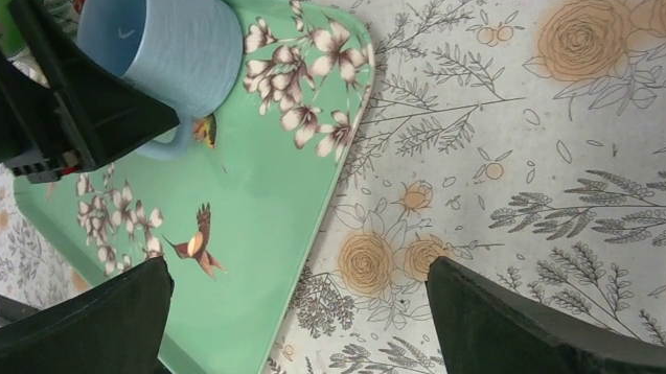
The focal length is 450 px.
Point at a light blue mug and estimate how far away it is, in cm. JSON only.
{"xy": [158, 29], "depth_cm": 29.4}
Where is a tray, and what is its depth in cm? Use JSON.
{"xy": [248, 186], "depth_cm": 35.1}
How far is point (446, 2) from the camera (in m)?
0.27
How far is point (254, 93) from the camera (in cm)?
34.9
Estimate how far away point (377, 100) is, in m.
0.29
